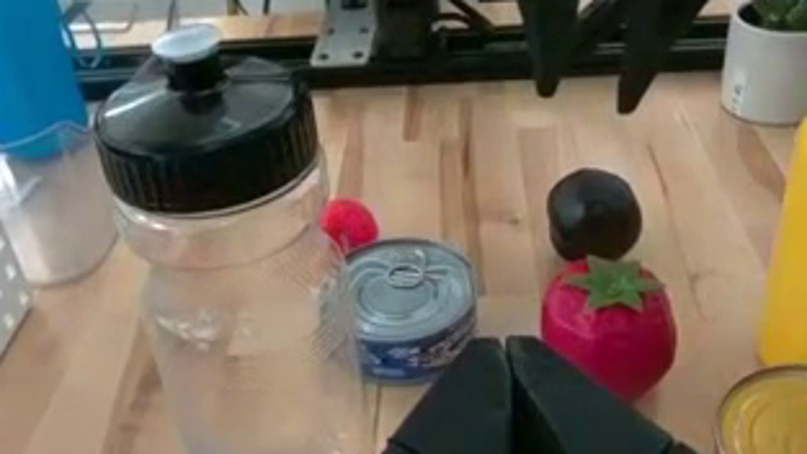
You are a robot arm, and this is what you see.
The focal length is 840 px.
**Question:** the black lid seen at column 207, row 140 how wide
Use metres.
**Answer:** 0.063 m

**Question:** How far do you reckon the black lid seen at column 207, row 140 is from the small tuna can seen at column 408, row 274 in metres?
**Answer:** 0.234 m

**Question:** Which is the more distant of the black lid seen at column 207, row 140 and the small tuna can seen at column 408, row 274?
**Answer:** the small tuna can

